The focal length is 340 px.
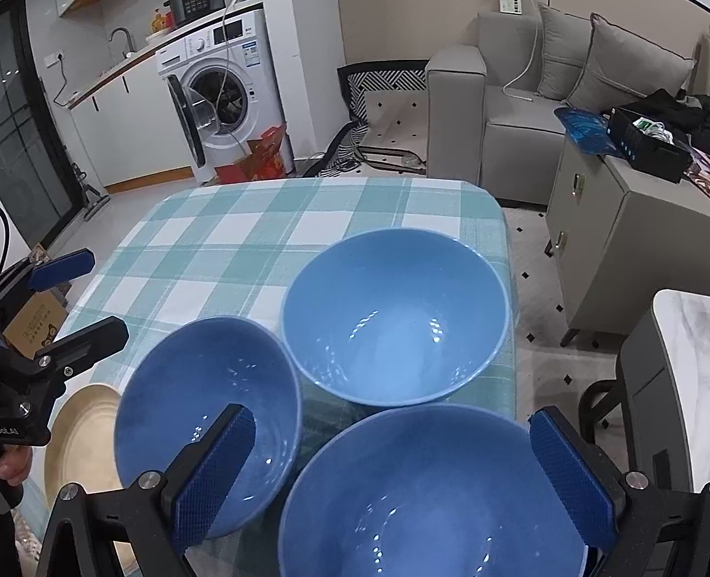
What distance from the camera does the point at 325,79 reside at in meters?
1.39

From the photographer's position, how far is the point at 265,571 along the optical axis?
0.19m

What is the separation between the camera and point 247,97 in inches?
50.11

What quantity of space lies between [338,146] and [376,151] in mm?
196

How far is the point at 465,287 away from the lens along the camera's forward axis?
26.8 centimetres

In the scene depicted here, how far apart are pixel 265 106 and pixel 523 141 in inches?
41.93

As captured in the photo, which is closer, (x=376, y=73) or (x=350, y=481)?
(x=350, y=481)

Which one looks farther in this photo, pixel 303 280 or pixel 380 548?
pixel 303 280

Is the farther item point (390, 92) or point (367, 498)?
point (390, 92)

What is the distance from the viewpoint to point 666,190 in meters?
0.38

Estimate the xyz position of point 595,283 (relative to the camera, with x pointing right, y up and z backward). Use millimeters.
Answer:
(466, 19, -536)

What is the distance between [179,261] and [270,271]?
0.18m

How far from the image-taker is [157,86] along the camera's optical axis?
1352 millimetres

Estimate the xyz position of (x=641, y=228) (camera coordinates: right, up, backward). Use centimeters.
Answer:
(48.1, 11.6, -41.3)

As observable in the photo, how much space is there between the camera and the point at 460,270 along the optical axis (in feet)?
0.89

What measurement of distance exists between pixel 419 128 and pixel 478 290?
1.74 metres

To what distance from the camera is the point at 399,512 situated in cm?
19.3

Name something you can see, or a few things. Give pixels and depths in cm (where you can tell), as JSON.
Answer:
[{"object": "pale blue bowl", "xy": [396, 314], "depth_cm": 31.0}, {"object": "tan plate", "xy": [84, 440]}]
